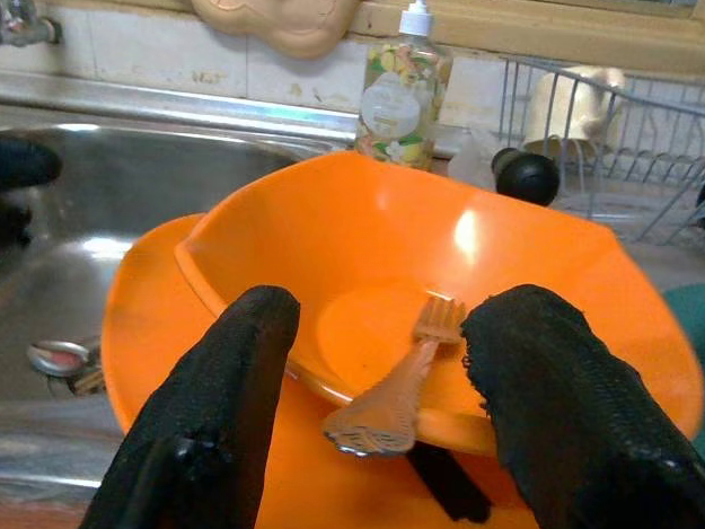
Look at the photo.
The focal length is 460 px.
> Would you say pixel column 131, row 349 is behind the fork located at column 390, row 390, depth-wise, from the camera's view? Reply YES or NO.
YES
